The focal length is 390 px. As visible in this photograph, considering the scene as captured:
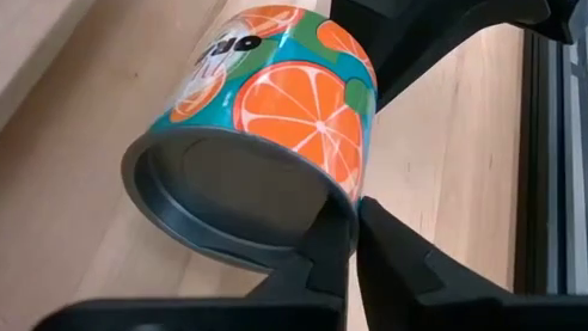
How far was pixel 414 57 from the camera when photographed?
0.411ft

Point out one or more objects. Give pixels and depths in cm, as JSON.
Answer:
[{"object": "blue label", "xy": [270, 111], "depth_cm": 9.2}]

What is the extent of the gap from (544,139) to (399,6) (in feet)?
0.544

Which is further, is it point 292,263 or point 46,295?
point 46,295

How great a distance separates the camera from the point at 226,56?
107 millimetres

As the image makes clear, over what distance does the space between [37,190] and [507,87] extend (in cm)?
25.8

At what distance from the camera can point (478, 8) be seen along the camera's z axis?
0.116m

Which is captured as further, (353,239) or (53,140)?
(53,140)

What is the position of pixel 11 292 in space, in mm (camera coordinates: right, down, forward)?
(-91, 41, 130)

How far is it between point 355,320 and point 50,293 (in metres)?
0.114

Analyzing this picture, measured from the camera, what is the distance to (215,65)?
0.107 metres

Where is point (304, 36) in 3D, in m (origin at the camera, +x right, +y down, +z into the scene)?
(0.003, -0.037, 0.111)

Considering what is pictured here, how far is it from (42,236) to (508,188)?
22.4cm

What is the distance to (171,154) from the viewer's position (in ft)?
0.389

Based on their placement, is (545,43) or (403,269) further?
(545,43)

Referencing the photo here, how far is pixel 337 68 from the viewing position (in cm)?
10.9

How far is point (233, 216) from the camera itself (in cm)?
13.0

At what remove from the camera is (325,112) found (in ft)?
0.324
